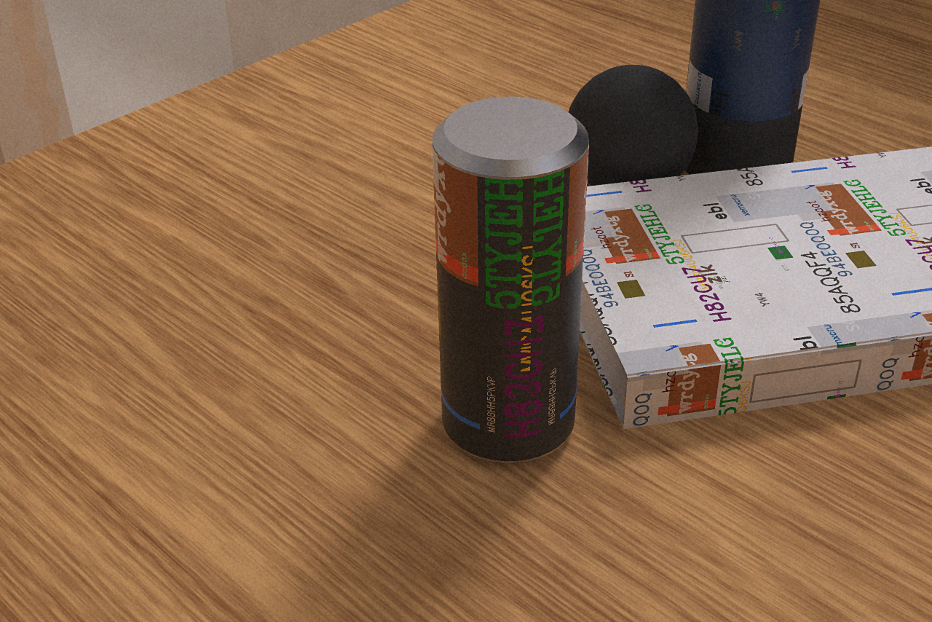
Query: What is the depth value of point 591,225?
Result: 55.6 centimeters
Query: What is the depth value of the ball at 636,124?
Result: 58.2 centimeters
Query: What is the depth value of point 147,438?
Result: 48.6 centimeters
